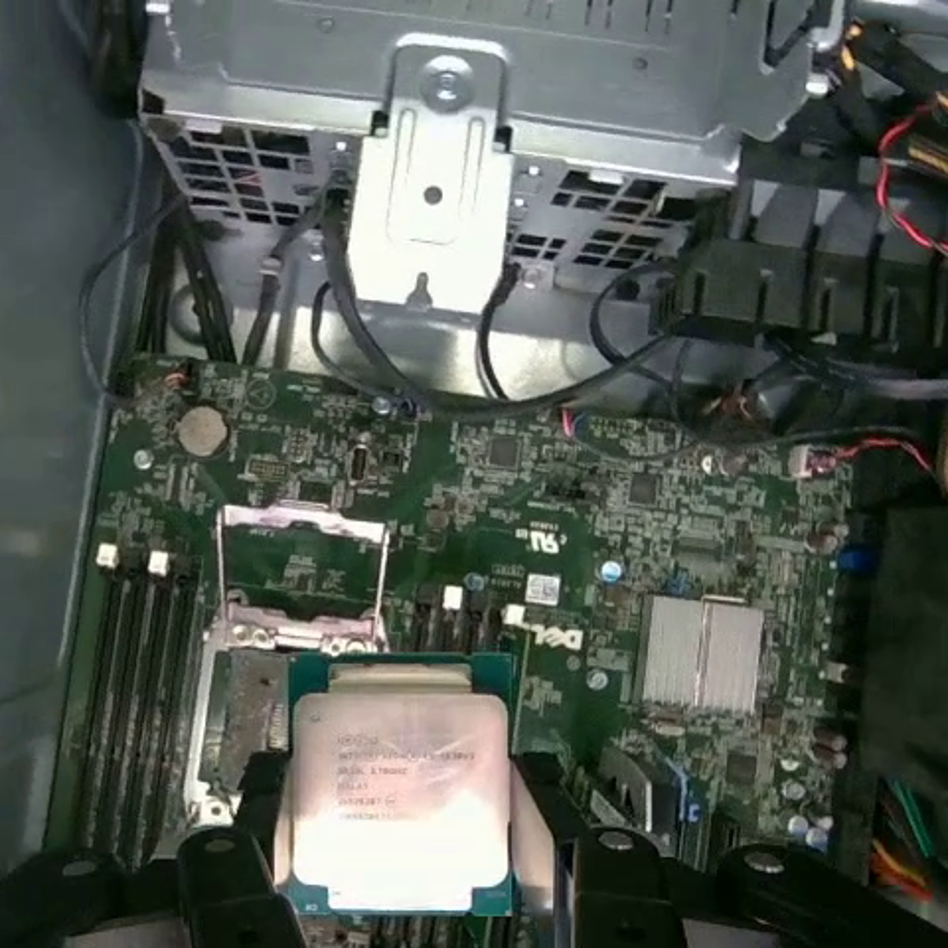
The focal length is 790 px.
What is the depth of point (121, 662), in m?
0.31
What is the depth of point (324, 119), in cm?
24.8
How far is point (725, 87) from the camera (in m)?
0.24
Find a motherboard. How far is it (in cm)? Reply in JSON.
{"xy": [226, 577], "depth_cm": 31.8}
